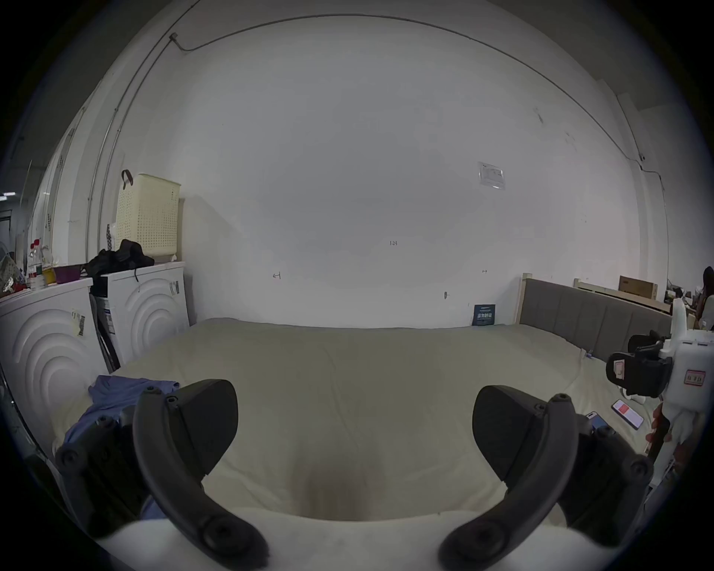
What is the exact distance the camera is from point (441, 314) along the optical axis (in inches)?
47.71

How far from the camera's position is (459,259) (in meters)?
1.167

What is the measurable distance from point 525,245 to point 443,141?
91.0cm

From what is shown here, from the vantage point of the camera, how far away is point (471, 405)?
1.588 ft

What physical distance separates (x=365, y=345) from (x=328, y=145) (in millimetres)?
1091

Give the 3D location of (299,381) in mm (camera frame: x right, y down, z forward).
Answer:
(-182, 298, 602)

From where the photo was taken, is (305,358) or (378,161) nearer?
(305,358)

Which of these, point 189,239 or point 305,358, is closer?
point 305,358

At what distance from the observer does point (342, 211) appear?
3.593 ft

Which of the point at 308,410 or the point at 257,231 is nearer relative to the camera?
the point at 308,410

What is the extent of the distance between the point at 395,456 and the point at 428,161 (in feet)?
4.442

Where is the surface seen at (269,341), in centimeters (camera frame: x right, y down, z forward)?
(-39.7, 24.8, 87.9)

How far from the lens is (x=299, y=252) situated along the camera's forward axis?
3.678 feet

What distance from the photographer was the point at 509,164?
1068mm

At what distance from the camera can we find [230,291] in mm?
1138

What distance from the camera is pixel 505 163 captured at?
3.501 ft

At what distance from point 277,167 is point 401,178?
0.710 m

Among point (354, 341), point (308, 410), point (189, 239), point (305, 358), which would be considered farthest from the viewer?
point (189, 239)

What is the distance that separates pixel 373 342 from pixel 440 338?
1.169 ft

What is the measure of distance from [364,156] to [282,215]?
57.2 centimetres

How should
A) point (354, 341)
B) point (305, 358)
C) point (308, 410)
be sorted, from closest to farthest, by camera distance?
point (308, 410), point (305, 358), point (354, 341)

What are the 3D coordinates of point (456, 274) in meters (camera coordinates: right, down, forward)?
(0.595, -0.072, 1.180)

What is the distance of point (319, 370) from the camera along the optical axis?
0.682 meters
